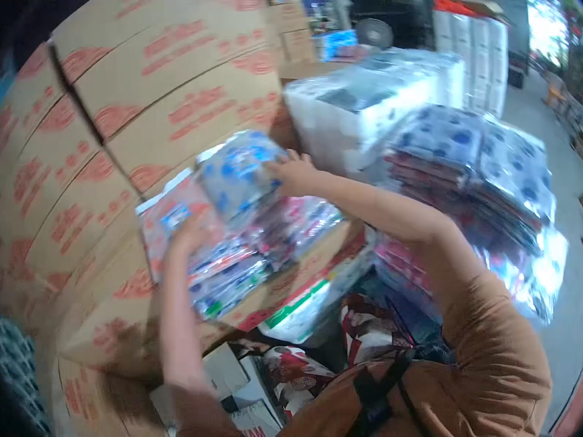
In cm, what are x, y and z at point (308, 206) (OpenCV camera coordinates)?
(4.0, -2.9, 52.6)

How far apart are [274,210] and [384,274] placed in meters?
0.420

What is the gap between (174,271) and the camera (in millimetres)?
325

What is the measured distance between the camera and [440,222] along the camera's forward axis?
25.2cm

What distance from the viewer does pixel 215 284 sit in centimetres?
47.1

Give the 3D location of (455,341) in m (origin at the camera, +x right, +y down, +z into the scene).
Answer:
(0.161, 0.125, 0.153)

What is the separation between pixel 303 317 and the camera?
666 millimetres

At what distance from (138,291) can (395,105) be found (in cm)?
81.8

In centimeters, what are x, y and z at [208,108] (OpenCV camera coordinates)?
(-26.0, -33.3, 59.4)

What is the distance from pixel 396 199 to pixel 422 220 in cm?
4.9

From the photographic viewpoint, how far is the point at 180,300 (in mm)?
304

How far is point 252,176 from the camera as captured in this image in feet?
1.627

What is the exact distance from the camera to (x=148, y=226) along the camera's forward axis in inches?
20.08

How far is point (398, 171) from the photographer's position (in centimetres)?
46.7

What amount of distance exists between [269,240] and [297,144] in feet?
1.512

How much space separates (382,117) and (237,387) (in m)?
0.911

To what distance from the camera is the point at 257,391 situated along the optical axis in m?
0.516

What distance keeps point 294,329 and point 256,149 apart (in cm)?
56.5
